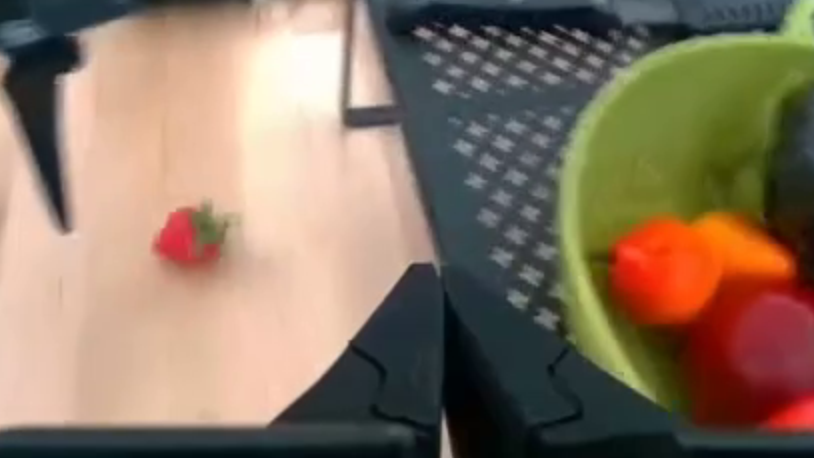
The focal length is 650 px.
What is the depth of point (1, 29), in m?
0.231
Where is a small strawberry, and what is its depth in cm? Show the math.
Pixel: (195, 231)
Edge pixels: (164, 224), (223, 243)
Apparent size = √((223 - 164)² + (243 - 224)²) = 62 px
True size ≈ 3.6 cm
Distance = focal length · true size / apparent size = 650 · 3.6 / 62 = 37.7 cm
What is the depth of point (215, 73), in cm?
46.9
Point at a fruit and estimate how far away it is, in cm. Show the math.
Pixel: (667, 267)
Edge pixels: (628, 234), (696, 313)
Apparent size = √((696 - 628)² + (313 - 234)²) = 104 px
True size ≈ 2.8 cm
Distance = focal length · true size / apparent size = 650 · 2.8 / 104 = 17.5 cm
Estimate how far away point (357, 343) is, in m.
0.076
